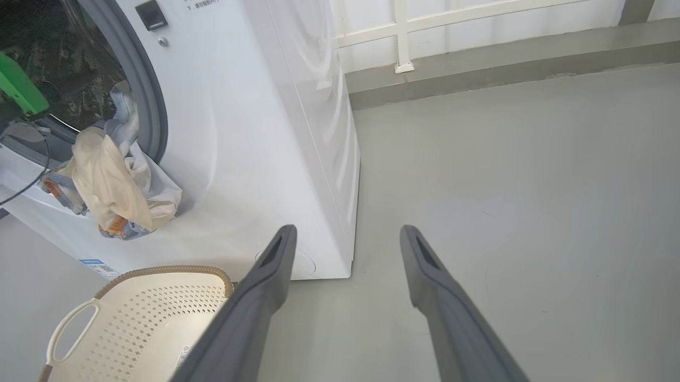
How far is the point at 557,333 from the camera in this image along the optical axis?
0.340 m

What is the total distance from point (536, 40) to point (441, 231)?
88.1 centimetres

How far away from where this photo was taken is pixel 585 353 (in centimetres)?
31.5

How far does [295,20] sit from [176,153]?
21.5cm

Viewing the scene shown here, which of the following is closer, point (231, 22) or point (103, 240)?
point (231, 22)

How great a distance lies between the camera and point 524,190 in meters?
0.524

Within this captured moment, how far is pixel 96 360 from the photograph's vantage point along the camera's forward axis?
40.4 centimetres

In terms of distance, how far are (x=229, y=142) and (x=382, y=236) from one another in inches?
13.98

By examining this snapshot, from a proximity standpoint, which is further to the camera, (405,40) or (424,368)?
(405,40)

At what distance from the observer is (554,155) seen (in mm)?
570

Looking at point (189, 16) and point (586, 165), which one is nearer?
point (189, 16)

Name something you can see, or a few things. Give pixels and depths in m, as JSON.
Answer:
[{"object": "white boxy front-loading washing machine", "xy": [255, 132], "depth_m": 0.268}]

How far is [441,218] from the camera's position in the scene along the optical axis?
20.68 inches

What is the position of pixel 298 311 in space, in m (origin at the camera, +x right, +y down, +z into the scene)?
(-0.070, 0.214, 0.459)

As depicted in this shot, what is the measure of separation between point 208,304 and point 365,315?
0.947 feet

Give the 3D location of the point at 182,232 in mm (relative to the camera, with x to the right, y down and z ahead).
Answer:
(-245, 67, 406)

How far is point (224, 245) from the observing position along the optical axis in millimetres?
422

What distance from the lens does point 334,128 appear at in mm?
436
